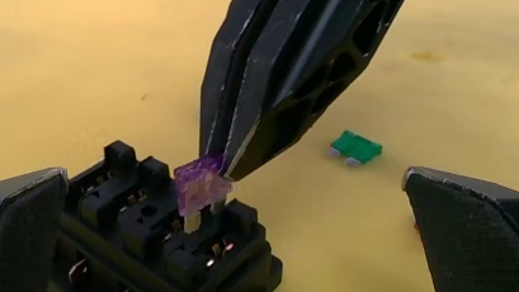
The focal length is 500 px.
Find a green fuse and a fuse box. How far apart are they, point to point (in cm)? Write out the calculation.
Green fuse: at (357, 147), depth: about 21.4 cm
Fuse box: at (159, 272), depth: about 12.6 cm
Gap in the image plane: about 8.5 cm
Depth gap = 21.4 - 12.6 = 8.8 cm
Total distance = sqrt(gap in the image plane^2 + depth gap^2) = sqrt(8.5^2 + 8.8^2) = 12.2 cm
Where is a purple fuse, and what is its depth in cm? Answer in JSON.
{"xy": [203, 187], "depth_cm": 12.3}
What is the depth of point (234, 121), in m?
0.117
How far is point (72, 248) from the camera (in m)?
0.146
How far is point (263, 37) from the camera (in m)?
0.113
